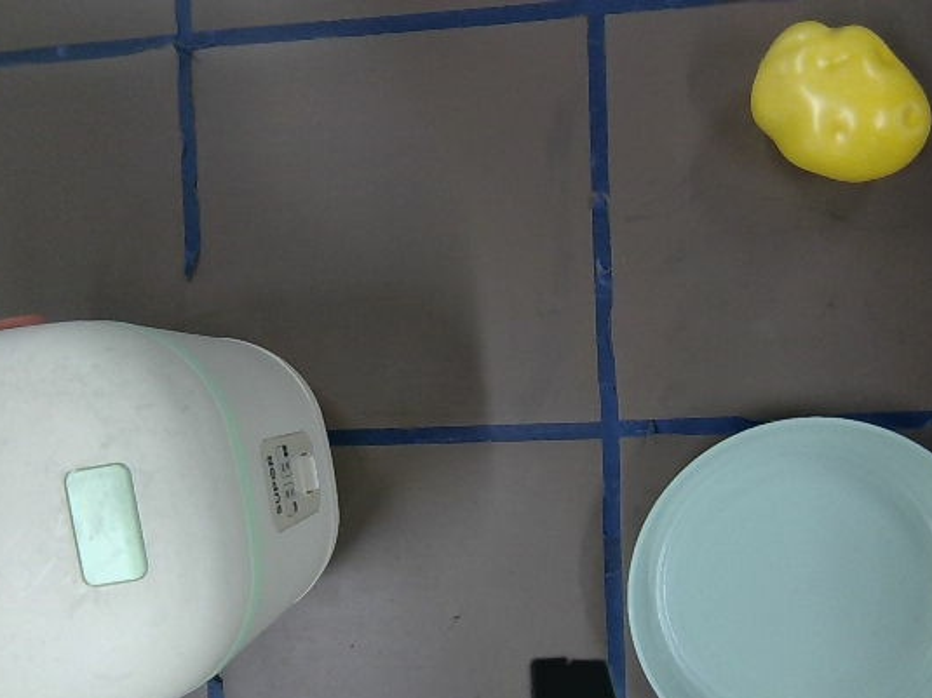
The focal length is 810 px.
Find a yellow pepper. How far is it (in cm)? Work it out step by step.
Location: (837, 100)
Edges: (779, 37), (897, 170)
Size in the image = √((897 - 779)² + (170 - 37)²) = 178 px
Physical size ≈ 9.2 cm
Depth = focal length × physical size / size in the image = 810 × 9.2 / 178 = 41.9 cm
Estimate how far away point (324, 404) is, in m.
0.49
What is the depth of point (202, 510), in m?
0.31
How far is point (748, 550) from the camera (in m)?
0.46
